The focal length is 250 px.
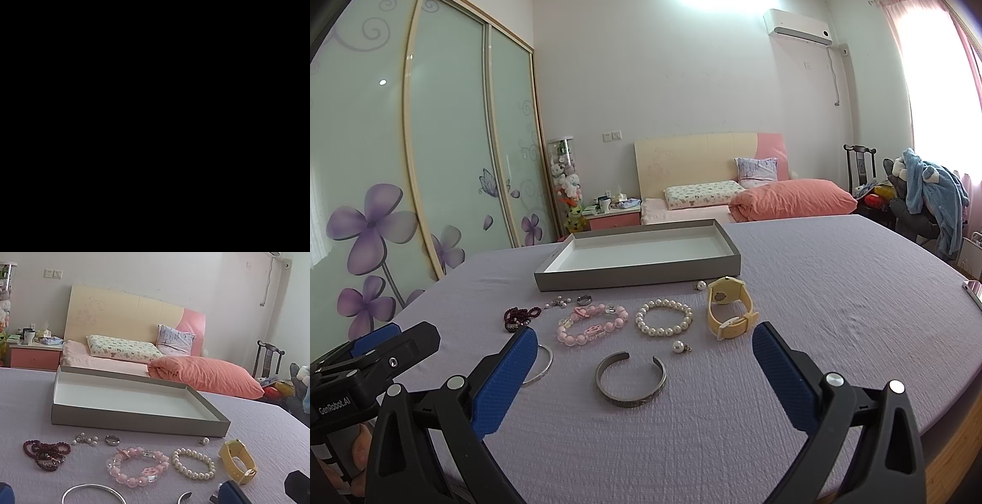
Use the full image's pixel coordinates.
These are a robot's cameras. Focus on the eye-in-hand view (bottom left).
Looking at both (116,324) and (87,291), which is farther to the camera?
(116,324)

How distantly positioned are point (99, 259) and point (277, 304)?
2.399 meters

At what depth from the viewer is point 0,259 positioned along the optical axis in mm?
1790

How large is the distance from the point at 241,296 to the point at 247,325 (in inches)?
15.69

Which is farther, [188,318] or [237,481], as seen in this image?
[188,318]

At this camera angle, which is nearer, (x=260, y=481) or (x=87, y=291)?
(x=260, y=481)

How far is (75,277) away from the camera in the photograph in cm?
214.2

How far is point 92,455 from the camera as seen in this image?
30.1cm

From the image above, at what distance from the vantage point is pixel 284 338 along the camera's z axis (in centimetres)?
290.8

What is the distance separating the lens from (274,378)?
2.585 metres

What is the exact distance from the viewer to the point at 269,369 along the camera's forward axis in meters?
2.767

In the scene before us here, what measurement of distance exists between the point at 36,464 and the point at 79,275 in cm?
226.8

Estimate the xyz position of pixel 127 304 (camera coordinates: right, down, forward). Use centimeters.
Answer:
(-25.5, -72.7, 235.5)

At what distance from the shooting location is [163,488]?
277mm

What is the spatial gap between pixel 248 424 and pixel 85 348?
1.823m

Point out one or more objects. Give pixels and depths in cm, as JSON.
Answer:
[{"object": "dark red beads", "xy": [46, 453], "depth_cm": 26.8}]

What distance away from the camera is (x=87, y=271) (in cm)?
216.5

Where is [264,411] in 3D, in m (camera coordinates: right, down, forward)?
(0.356, 0.095, 0.735)
